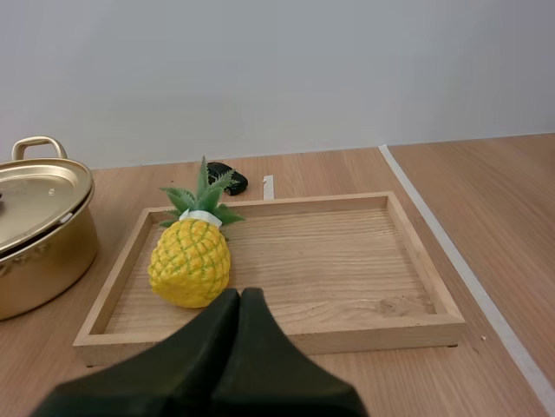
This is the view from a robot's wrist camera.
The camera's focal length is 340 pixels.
What distance is the wooden tray at 416,328 from the camera at in inches? Leave out the unit. 8.7
please estimate depth for the pineapple at 190,260
In inches, please. Leave out the unit. 9.0
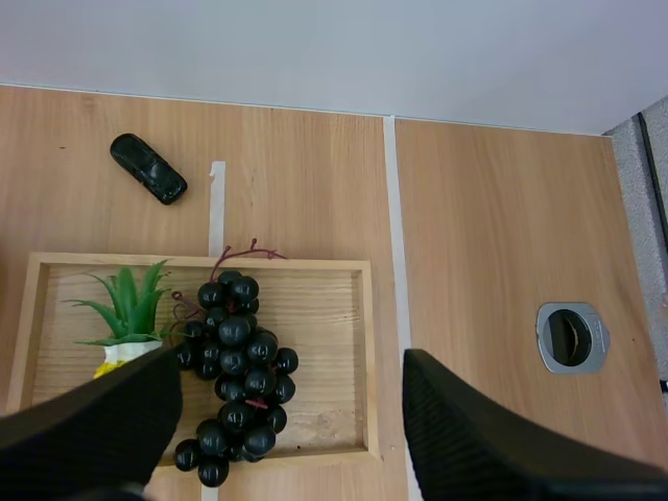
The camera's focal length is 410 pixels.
What distance is the pineapple at 125,313 from the camera at in inches? Leave out the unit. 10.6
please estimate depth for the grapes at 234,360
In inches, please. Leave out the unit. 10.8
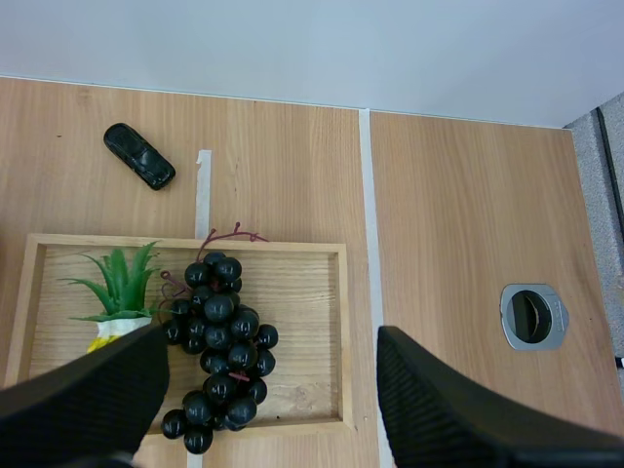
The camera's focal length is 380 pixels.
What distance is the grapes at 219,341 from the camera at in inches? Leave out the unit. 10.8
please estimate depth for the spot at 391,274
In inches, please. Leave out the unit. 14.8
